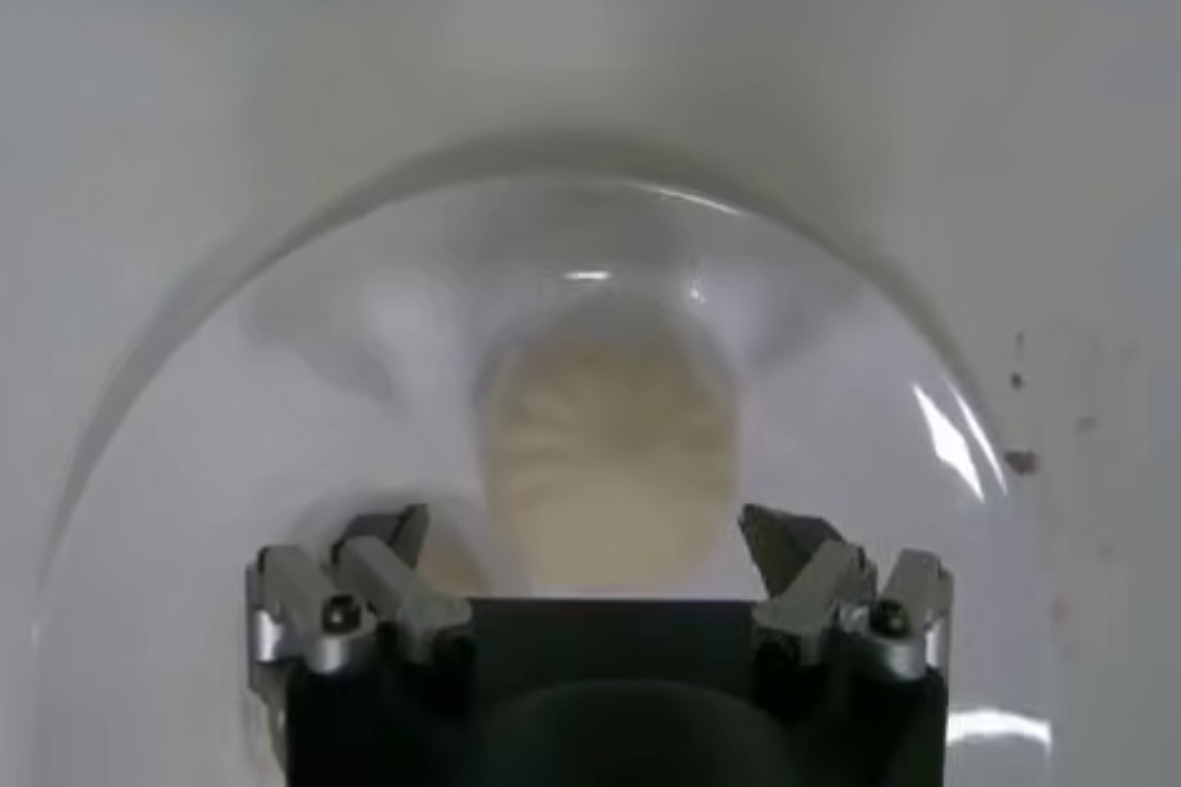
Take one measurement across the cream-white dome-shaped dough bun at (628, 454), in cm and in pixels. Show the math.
Actual span ≈ 8.3 cm
Opposite edges: (484, 454), (732, 454)
Span in the image = 732 − 484 = 248 px
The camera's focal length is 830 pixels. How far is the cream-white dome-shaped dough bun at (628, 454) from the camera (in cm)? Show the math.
Depth = focal length × actual span / span in the image = 830 × 8.3 / 248 = 27.8 cm
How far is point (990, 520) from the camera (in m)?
0.29
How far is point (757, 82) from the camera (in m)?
0.29
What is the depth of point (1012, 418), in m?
0.30
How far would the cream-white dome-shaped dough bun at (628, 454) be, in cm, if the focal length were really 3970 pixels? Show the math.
Depth = focal length × actual span / span in the image = 3970 × 8.3 / 248 = 132.9 cm
